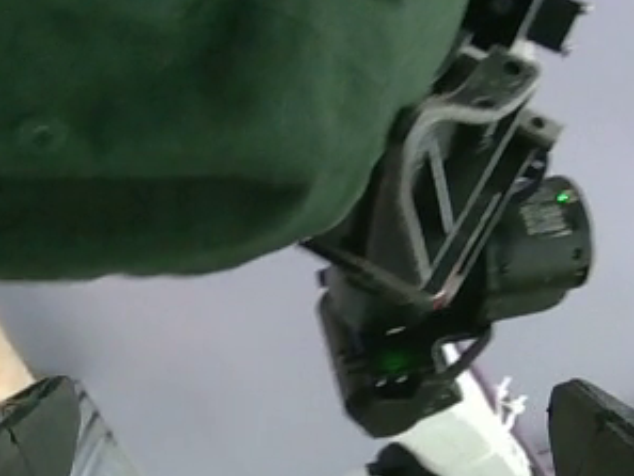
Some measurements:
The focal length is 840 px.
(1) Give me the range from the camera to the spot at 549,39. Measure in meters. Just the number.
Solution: 0.352
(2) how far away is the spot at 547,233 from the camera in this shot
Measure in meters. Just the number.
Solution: 0.379
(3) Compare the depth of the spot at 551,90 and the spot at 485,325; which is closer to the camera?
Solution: spot at 485,325
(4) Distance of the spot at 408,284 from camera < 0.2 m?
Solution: nope
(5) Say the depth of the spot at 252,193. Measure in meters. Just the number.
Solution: 0.175
